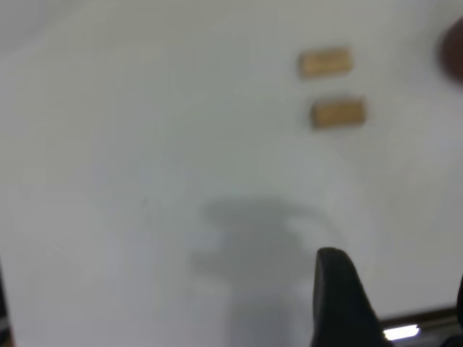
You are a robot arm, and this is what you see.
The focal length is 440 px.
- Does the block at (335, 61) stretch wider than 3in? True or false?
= false
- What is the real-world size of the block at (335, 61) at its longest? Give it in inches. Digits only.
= 2.6
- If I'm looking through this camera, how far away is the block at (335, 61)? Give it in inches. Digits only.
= 23.0
